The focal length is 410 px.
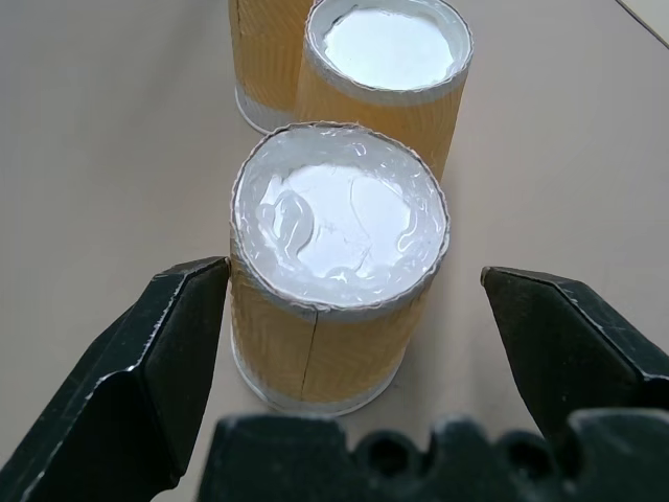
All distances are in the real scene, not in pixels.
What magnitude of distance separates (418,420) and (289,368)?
57 mm

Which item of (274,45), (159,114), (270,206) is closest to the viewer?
(270,206)

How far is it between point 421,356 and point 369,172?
0.08 meters

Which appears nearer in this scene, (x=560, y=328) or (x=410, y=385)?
(x=560, y=328)

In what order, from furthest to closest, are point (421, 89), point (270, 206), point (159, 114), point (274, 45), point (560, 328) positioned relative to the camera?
point (159, 114) > point (274, 45) > point (421, 89) > point (270, 206) > point (560, 328)

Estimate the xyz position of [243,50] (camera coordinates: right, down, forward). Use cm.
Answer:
(-3.7, -8.7, 17.8)

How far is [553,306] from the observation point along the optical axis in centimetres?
7.5

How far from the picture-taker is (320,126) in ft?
0.35

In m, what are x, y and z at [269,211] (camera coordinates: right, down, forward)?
(-0.014, -0.009, 0.094)

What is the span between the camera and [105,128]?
0.663 feet

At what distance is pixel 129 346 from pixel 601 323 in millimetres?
74

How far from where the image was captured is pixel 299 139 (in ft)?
0.35

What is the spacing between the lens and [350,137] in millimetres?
107

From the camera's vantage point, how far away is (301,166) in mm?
103

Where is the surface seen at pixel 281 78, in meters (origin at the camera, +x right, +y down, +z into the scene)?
(-0.021, -0.075, 0.180)

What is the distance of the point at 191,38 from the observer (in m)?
0.24

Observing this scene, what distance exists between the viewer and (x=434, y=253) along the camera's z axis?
0.314 feet

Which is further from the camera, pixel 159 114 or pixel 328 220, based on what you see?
pixel 159 114

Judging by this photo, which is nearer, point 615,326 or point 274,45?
point 615,326

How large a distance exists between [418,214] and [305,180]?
0.094 ft

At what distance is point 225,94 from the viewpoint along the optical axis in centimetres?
21.9

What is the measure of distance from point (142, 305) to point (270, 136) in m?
0.06
